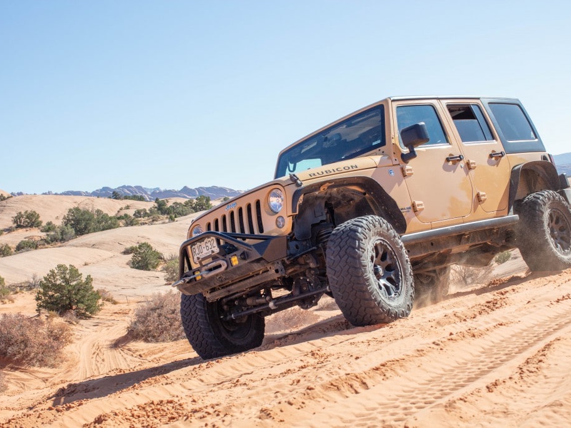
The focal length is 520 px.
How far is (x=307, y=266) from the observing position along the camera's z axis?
471 centimetres

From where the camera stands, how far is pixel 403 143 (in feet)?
16.9

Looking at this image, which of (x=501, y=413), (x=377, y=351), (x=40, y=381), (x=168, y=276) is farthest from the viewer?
(x=168, y=276)

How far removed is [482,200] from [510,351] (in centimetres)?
305

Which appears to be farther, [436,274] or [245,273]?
[436,274]

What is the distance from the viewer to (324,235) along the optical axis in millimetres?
4811

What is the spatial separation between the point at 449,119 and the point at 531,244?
6.48ft

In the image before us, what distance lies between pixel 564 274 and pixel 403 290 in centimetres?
289

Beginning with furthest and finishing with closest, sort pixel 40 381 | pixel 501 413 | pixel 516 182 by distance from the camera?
pixel 40 381 > pixel 516 182 > pixel 501 413

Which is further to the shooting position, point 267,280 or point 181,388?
point 267,280

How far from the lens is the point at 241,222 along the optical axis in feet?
15.8

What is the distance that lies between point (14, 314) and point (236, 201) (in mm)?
8625

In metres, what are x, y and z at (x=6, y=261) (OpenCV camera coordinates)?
(-12.79, 2.19, 23.92)

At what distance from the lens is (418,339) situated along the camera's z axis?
3.62 m

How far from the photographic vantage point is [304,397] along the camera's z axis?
2665mm

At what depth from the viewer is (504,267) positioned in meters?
11.8

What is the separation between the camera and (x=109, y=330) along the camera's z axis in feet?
40.2

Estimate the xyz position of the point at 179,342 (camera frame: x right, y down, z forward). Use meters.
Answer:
(-1.99, 2.42, 9.76)

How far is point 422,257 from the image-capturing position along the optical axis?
19.5ft

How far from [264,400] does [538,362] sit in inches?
60.7

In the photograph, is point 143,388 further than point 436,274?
No

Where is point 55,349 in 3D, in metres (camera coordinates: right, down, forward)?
(-4.39, 2.60, 9.94)

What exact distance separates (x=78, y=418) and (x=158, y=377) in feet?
3.79
